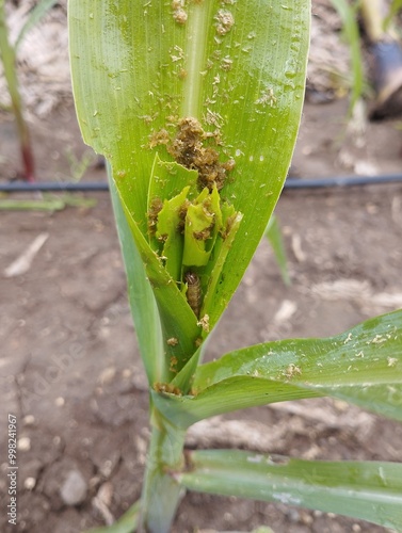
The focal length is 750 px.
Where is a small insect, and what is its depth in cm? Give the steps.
Pixel: (193, 291)
Opposite edges: (190, 271), (196, 317)
Size in the image = √((196 - 190)² + (317 - 271)²) = 46 px
Actual size ≈ 1.5 cm
Distance from the camera = focal length · actual size / size in the image = 750 · 1.5 / 46 = 24.5 cm
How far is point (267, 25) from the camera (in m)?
0.249
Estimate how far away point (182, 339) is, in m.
0.248
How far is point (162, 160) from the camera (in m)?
0.245
